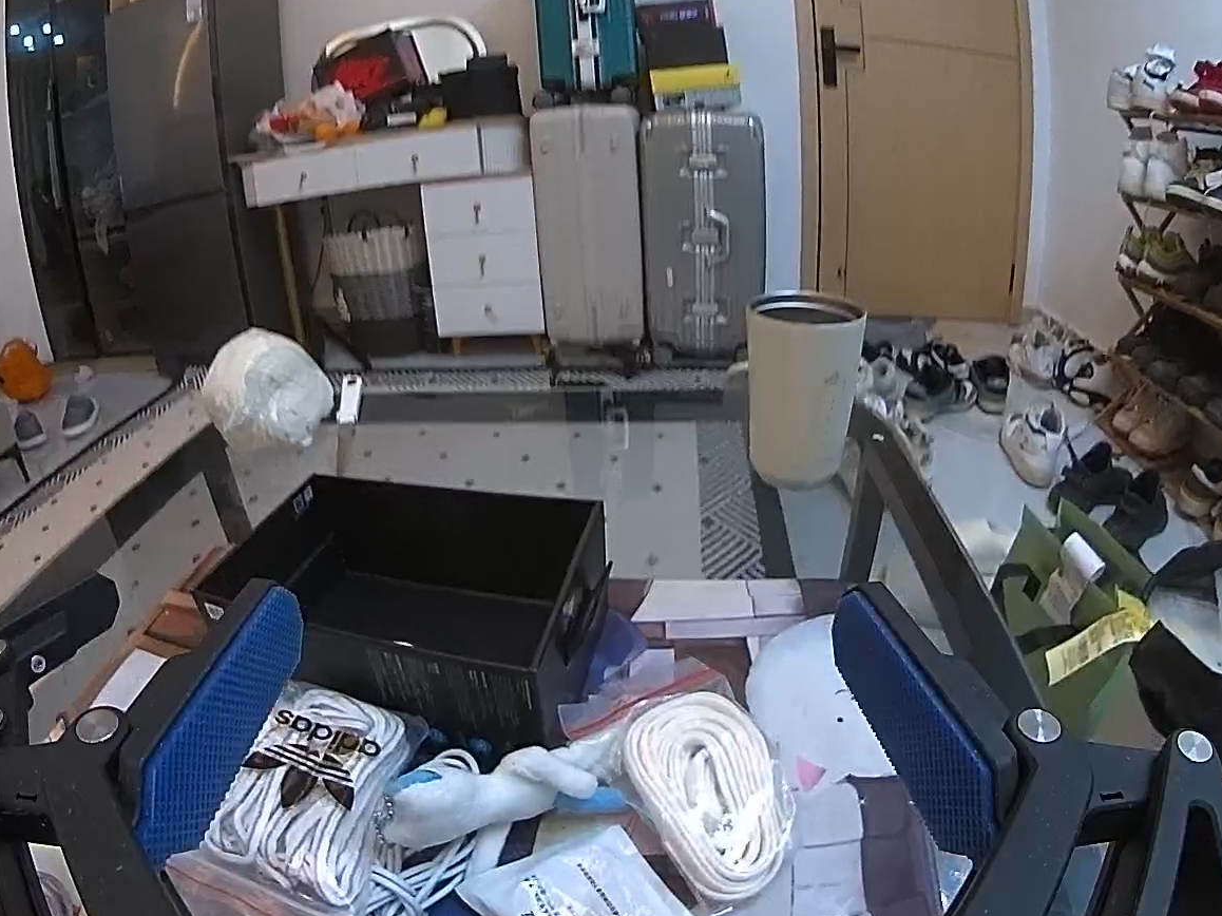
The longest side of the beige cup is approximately 13.9 cm.
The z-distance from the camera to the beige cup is 38.8 cm.
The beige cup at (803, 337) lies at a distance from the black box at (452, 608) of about 26.7 cm.
